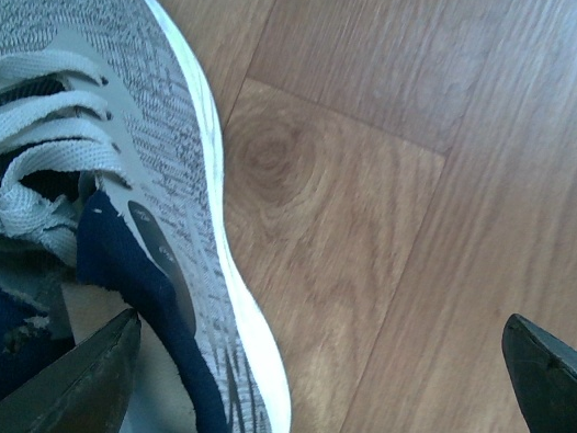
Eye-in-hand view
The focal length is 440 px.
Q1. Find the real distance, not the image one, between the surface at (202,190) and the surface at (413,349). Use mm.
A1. 139

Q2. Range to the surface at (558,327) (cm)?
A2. 21.0

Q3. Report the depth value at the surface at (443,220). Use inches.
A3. 8.2

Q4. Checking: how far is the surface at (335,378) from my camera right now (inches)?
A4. 8.4

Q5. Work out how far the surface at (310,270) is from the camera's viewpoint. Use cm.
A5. 20.9

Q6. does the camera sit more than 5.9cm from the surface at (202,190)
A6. yes

